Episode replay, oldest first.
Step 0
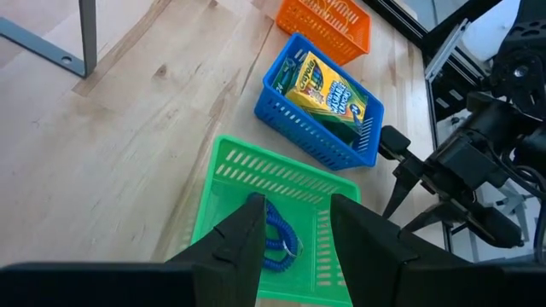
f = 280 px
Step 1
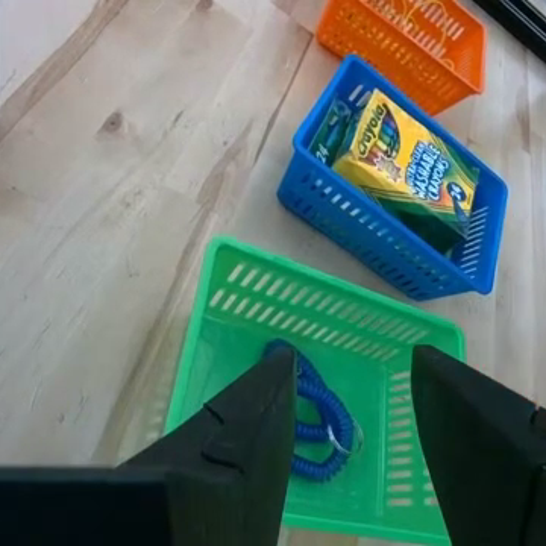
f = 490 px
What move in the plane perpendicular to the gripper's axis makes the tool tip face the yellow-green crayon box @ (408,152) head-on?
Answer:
2.0 inches to the right, 0.9 inches up.
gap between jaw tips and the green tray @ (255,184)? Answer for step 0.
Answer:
6.1 inches.
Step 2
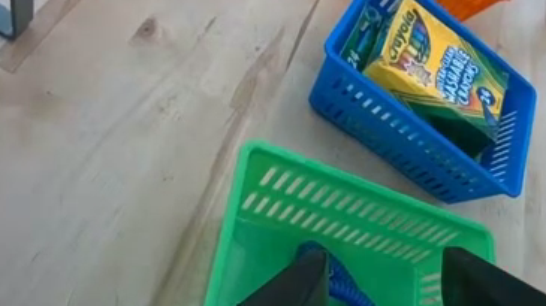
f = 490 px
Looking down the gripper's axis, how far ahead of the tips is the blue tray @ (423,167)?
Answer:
7.9 inches.
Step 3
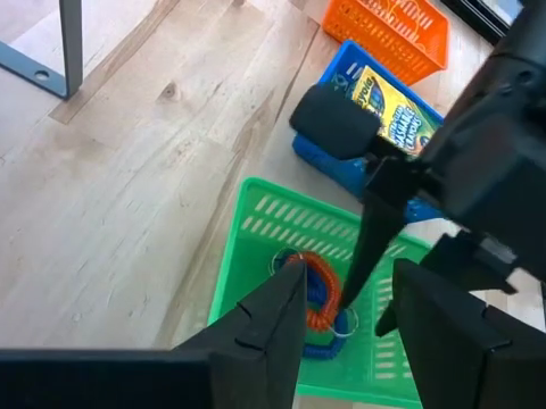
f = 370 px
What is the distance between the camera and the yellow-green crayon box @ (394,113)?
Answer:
13.0 inches.
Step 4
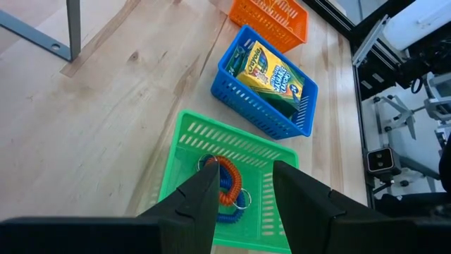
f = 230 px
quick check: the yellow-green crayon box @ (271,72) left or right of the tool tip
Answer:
Right.
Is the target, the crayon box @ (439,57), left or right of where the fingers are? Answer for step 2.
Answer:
Right.
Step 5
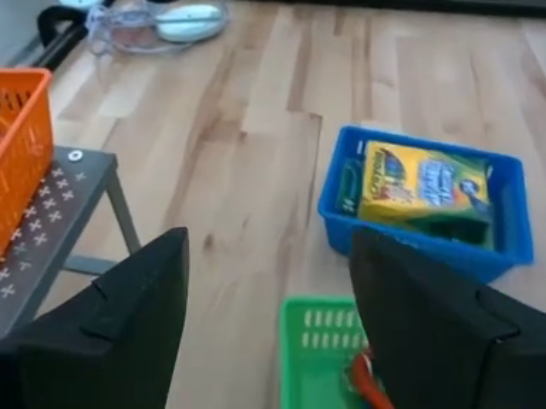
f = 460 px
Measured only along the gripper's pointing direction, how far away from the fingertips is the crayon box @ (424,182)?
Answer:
10.1 inches.
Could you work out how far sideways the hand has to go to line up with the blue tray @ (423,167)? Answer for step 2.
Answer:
1.6 inches to the right.
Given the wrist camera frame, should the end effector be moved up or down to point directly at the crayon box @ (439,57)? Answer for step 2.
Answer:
Up.
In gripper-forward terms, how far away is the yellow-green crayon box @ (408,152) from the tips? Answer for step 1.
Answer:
9.0 inches.
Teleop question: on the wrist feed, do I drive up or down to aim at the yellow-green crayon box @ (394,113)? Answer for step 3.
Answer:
Up.
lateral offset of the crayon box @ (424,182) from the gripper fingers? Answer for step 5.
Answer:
5.9 inches to the right.
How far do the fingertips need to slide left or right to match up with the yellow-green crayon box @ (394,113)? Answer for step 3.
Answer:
2.2 inches to the right.
